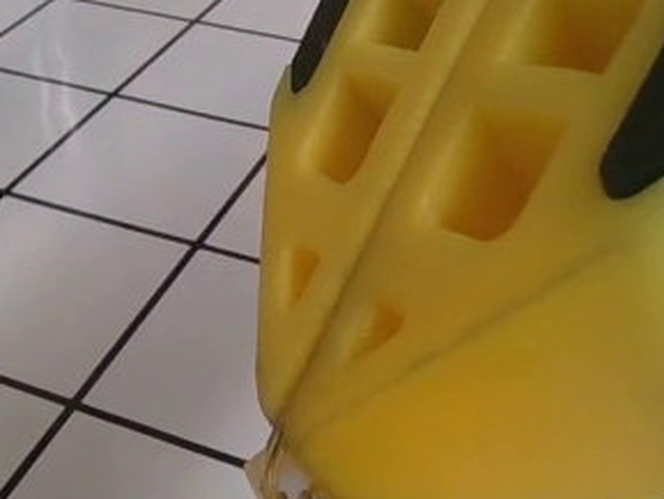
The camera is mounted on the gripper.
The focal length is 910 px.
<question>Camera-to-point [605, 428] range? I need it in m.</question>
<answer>0.071 meters.</answer>
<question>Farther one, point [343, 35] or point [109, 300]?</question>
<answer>Point [109, 300].</answer>
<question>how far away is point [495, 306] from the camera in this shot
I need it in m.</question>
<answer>0.065 meters.</answer>
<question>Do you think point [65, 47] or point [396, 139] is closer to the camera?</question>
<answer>Point [396, 139].</answer>
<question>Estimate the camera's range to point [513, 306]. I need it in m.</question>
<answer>0.064 meters.</answer>
